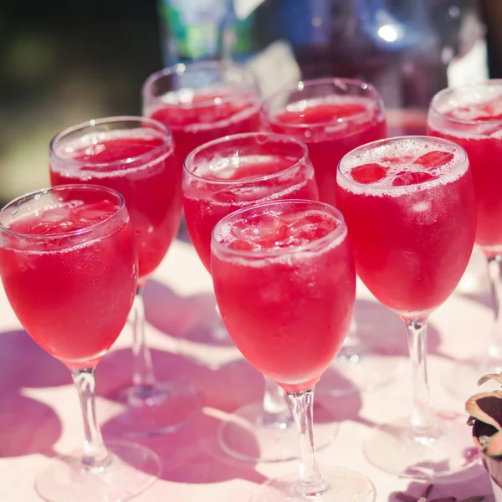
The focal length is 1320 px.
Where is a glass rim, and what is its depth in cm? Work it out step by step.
Position in the image: (281, 251)
Opposite edges: (211, 238), (345, 221)
Size in the image = √((345 − 211)² + (238 − 221)²) = 135 px
Real size ≈ 6.3 cm
Depth = focal length × real size ÷ size in the image = 1320 × 6.3 ÷ 135 = 61.6 cm
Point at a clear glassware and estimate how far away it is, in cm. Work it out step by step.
Position in the image: (412, 277)
Opposite edges: (404, 136), (424, 478)
Size in the image = √((424 − 404)² + (478 − 136)²) = 343 px
Real size ≈ 17.3 cm
Depth = focal length × real size ÷ size in the image = 1320 × 17.3 ÷ 343 = 66.6 cm
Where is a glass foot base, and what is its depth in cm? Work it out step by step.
Position in the image: (333, 489)
Opposite edges: (253, 496), (373, 486)
Size in the image = √((373 − 253)² + (496 − 486)²) = 120 px
Real size ≈ 6.2 cm
Depth = focal length × real size ÷ size in the image = 1320 × 6.2 ÷ 120 = 68.2 cm
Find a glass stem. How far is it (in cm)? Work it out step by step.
Position in the image: (420, 381)
Opposite edges: (415, 319), (425, 437)
Size in the image = √((425 − 415)² + (437 − 319)²) = 118 px
Real size ≈ 6.4 cm
Depth = focal length × real size ÷ size in the image = 1320 × 6.4 ÷ 118 = 71.6 cm
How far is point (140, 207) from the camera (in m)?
0.748
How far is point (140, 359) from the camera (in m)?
0.808
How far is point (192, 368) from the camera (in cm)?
81.4
